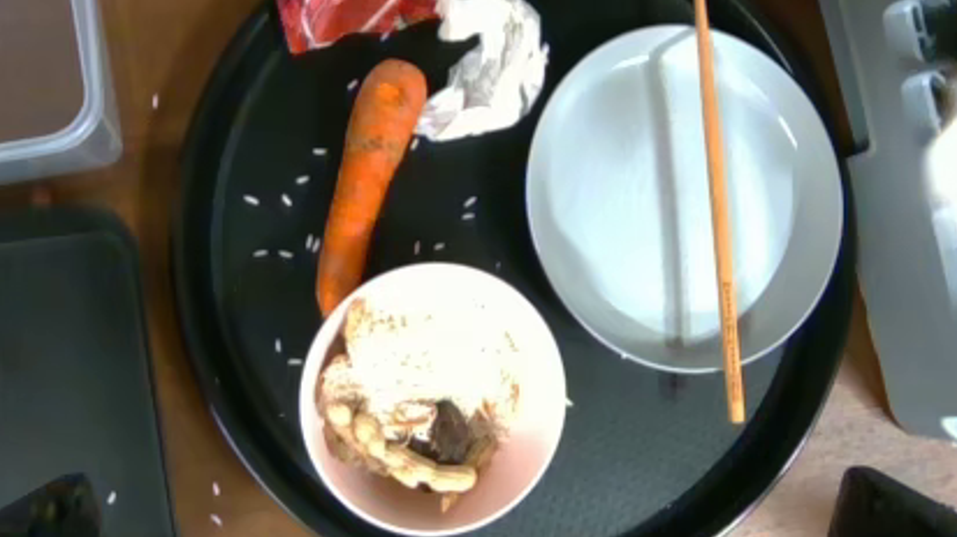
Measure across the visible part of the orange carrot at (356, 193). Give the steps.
Actual span: about 12.2 cm
Edges: (318, 301), (403, 64)
Span in pixels = sqrt((403 - 318)^2 + (301 - 64)^2) = 252 px
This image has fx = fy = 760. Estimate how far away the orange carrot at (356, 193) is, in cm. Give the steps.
Depth = focal length * actual span / span in pixels = 760 * 12.2 / 252 = 36.8 cm
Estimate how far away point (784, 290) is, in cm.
42.9
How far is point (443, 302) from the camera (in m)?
0.35
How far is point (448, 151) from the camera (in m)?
0.40
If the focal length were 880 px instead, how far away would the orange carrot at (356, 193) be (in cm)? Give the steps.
Depth = focal length * actual span / span in pixels = 880 * 12.2 / 252 = 42.6 cm
